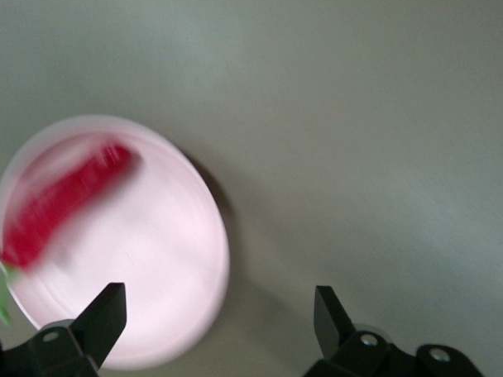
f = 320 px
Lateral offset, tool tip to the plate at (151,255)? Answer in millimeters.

left by 64mm

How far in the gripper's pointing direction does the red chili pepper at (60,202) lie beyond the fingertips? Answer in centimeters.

8.8cm

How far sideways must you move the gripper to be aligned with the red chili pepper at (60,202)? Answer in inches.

left by 5.1in

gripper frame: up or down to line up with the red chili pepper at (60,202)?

up

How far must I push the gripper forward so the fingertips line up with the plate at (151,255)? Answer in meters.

0.103m

